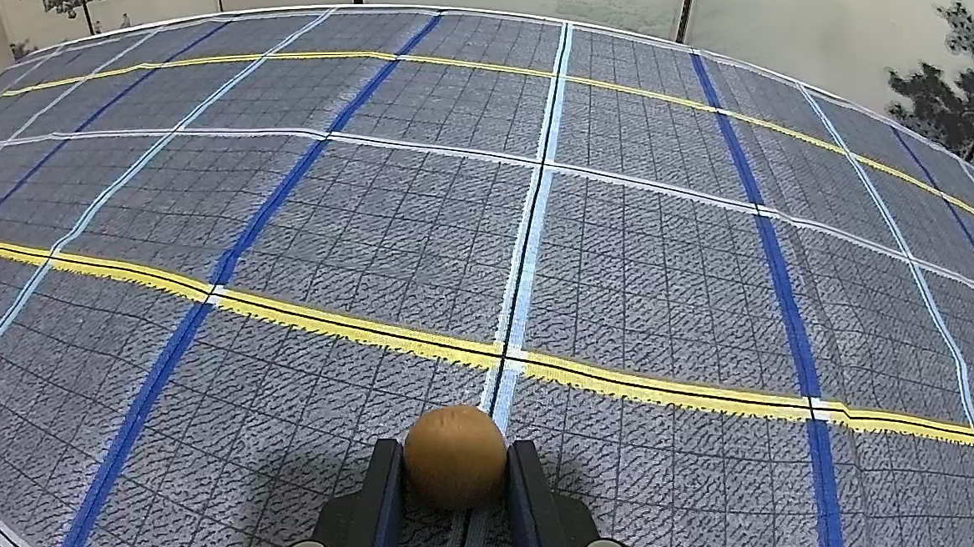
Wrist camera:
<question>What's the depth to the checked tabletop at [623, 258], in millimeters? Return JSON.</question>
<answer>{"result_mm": 178}</answer>
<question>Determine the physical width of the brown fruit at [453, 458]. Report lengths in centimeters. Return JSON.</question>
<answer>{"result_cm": 2.3}</answer>
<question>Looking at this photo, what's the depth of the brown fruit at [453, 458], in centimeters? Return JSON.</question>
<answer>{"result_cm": 10.7}</answer>
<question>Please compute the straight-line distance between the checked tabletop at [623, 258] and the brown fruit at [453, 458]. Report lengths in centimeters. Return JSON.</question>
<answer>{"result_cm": 10.8}</answer>
